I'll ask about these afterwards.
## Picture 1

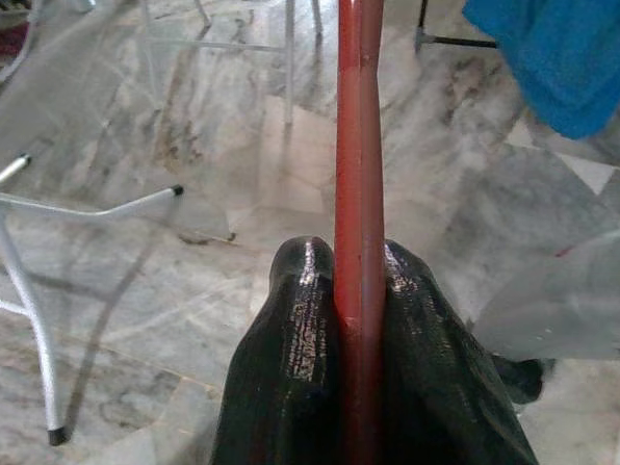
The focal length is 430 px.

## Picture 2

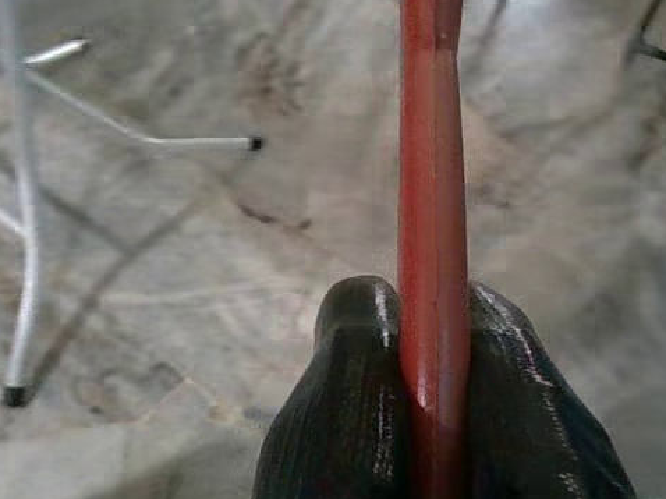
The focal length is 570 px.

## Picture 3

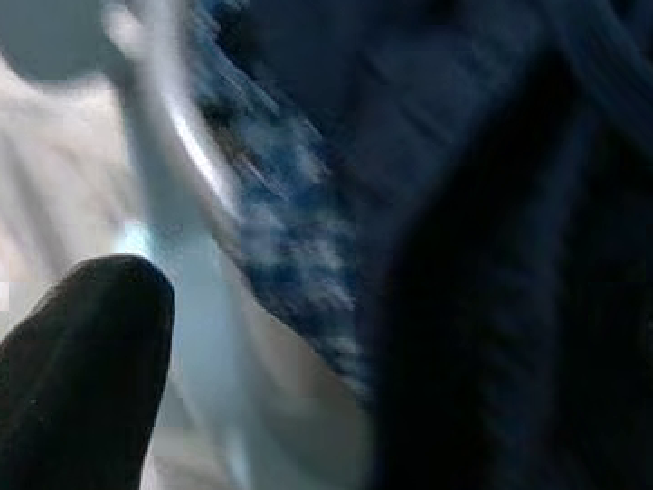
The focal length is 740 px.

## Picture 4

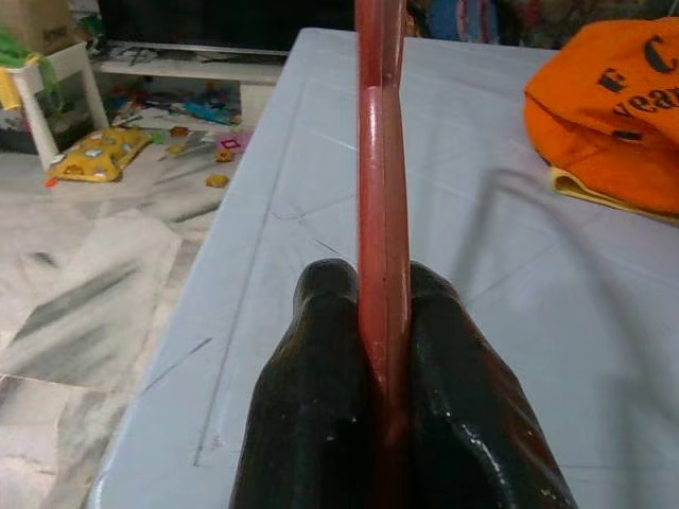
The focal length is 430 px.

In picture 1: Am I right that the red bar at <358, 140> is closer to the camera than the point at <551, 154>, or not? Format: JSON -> {"estimate": true}
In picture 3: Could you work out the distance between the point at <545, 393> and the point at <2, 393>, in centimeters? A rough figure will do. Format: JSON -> {"estimate_cm": 8}
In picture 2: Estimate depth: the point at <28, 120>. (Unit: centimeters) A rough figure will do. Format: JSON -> {"estimate_cm": 74}
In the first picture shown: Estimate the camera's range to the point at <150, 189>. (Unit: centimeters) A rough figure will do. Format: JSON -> {"estimate_cm": 107}
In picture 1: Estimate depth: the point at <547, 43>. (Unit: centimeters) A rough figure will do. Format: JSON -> {"estimate_cm": 80}
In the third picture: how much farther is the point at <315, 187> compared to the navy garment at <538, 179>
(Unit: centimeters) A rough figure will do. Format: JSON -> {"estimate_cm": 9}
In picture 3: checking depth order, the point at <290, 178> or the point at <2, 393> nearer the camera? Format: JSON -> {"estimate": "point at <2, 393>"}
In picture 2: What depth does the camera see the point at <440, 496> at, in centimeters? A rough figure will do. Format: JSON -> {"estimate_cm": 6}
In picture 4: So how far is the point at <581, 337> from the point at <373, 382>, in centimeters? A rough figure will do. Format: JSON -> {"estimate_cm": 18}
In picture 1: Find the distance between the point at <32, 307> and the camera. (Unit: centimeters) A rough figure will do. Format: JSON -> {"estimate_cm": 76}
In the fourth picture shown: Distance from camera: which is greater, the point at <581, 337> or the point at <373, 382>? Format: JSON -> {"estimate": "point at <581, 337>"}
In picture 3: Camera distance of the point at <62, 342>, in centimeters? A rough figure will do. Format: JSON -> {"estimate_cm": 7}
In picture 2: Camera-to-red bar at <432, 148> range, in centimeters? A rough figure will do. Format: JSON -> {"estimate_cm": 8}
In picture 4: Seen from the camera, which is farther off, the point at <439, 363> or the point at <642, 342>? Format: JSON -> {"estimate": "point at <642, 342>"}
